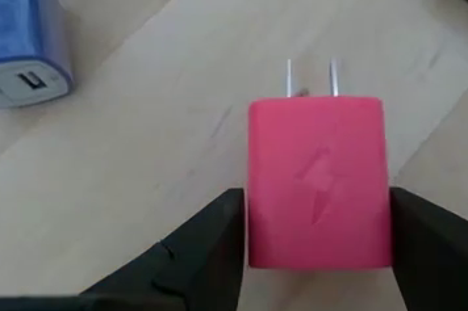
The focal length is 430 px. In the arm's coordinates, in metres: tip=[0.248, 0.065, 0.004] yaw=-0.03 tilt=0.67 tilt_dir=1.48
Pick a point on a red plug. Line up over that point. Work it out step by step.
Red plug: pixel (320, 223)
Where the gripper would land: (312, 201)
Gap right in the image: about 0.000 m
Gap up in the image: about -0.007 m
Image right, in the arm's axes = (cos(yaw), sin(yaw)) = (cos(-0.03), sin(-0.03)) = (1.000, -0.030)
Image up, in the arm's axes = (-sin(yaw), cos(yaw)) = (0.030, 1.000)
Move = gap right * image right + gap up * image up = 0.000 * (1.000, -0.030) + (-0.007) * (0.030, 1.000) = (0.000, -0.007) m
Goal = tip + move = (0.248, 0.065) + (0.000, -0.007) = (0.248, 0.058) m
Distance to move = sqrt(0.000^2 + (-0.007)^2) = 0.007 m
Lined up before moving (within 0.02 m)? 0.007 < 0.02, so yes
